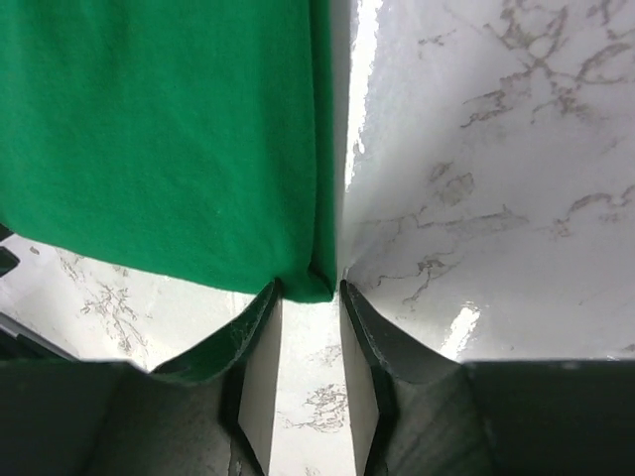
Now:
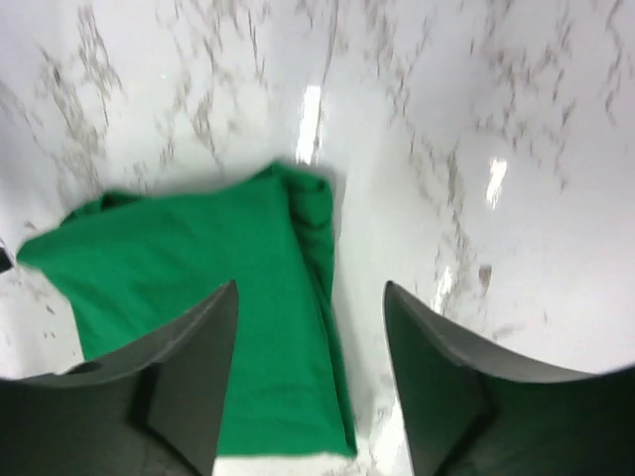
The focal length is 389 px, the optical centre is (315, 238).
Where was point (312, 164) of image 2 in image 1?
out of view
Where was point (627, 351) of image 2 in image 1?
out of view
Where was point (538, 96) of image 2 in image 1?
out of view
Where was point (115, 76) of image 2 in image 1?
out of view
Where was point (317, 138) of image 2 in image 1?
out of view
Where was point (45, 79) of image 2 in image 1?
out of view
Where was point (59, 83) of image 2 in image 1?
out of view
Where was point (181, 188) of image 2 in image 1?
out of view
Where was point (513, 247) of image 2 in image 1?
out of view
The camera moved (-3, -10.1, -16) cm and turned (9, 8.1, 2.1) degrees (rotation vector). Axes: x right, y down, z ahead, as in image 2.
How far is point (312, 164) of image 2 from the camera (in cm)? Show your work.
Match in image 1: out of view, so can't triangulate
Estimated depth ≈ 22.6 cm
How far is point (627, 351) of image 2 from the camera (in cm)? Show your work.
Match in image 1: out of view, so can't triangulate
Estimated depth ≈ 21.3 cm
